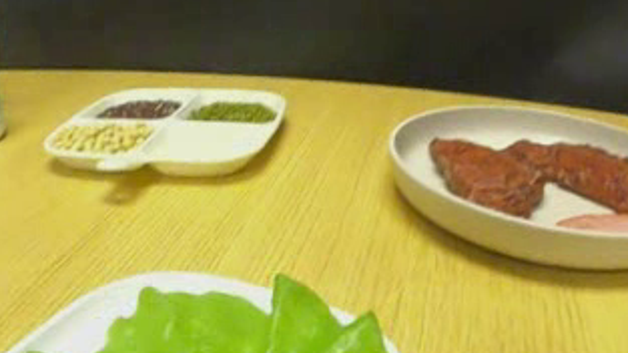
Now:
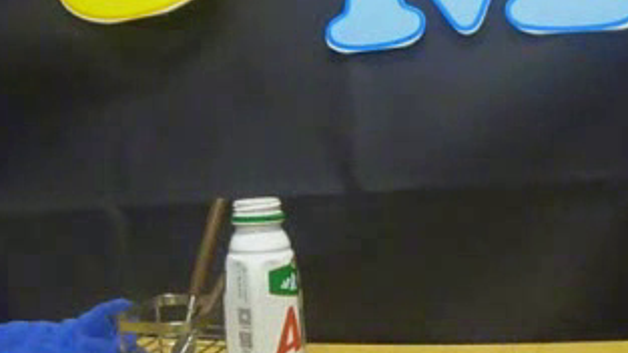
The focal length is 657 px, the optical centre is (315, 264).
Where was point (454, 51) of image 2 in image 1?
out of view
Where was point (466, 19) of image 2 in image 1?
out of view
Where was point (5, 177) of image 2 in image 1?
out of view
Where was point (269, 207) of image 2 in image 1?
out of view
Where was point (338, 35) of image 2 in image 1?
out of view
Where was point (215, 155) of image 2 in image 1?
out of view
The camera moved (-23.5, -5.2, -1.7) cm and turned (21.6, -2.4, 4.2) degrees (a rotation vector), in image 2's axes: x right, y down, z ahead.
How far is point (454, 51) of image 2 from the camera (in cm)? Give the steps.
Same point in image 1: out of view, so can't triangulate
Depth by eye: about 67.1 cm
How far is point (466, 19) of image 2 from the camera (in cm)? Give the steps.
Same point in image 1: out of view, so can't triangulate
Depth by eye: about 65.9 cm
